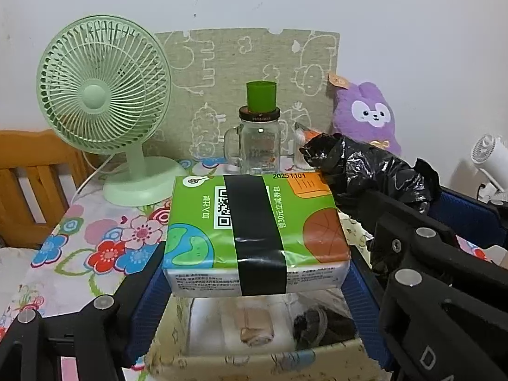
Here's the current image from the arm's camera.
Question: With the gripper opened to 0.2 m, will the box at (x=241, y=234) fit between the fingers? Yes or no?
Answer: yes

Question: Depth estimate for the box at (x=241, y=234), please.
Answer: 10.7 cm

